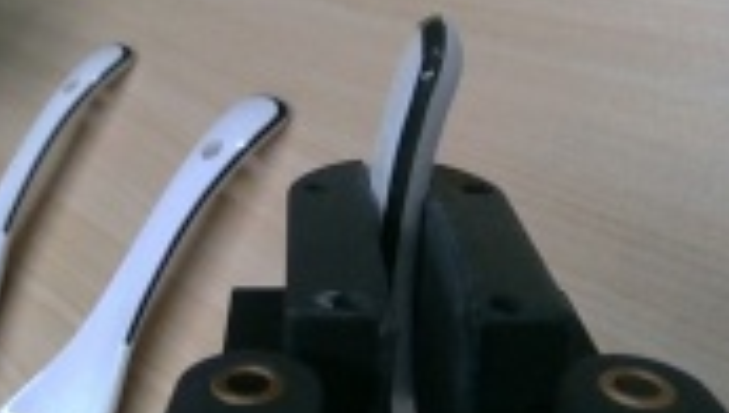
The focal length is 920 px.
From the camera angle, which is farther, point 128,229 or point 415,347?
point 128,229

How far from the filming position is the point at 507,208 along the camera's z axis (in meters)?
0.10

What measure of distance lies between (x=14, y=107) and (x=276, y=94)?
0.13 meters

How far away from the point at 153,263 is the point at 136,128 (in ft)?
0.21

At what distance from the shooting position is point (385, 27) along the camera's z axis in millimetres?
220

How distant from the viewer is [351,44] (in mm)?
224

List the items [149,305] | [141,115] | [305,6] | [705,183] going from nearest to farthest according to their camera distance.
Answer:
1. [705,183]
2. [149,305]
3. [305,6]
4. [141,115]

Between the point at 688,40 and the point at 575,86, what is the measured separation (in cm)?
2.2

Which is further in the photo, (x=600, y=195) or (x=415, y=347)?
(x=600, y=195)

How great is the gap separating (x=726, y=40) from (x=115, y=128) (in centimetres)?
17.4

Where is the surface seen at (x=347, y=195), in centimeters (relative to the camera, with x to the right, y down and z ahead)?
(-0.2, -0.1, 10.8)

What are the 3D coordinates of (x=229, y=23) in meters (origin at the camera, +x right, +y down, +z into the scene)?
(-0.039, -0.052, 0.258)

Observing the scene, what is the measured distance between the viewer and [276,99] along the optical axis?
0.23m

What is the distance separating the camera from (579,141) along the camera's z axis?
0.18 m

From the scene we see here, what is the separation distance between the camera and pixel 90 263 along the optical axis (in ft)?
0.82

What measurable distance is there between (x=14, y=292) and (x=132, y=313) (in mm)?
71

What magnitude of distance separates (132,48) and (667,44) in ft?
0.56

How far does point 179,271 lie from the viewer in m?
0.23

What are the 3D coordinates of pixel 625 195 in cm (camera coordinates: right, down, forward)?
(4.6, -0.2, 16.6)

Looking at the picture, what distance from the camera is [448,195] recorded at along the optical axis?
0.10m

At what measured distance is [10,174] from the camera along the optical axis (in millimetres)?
272

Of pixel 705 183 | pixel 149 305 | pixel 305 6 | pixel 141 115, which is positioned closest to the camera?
pixel 705 183
